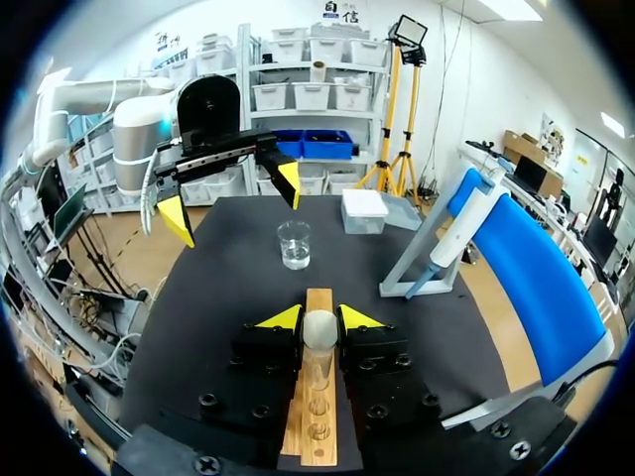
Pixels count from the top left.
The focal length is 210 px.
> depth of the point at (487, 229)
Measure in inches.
7.0 in
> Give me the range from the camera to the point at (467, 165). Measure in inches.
8.6 in
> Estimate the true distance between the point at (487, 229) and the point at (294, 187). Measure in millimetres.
209 mm
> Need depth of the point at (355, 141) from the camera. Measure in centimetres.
214.0 cm
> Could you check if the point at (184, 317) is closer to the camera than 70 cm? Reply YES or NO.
YES
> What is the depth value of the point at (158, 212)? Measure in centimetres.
200.1 cm
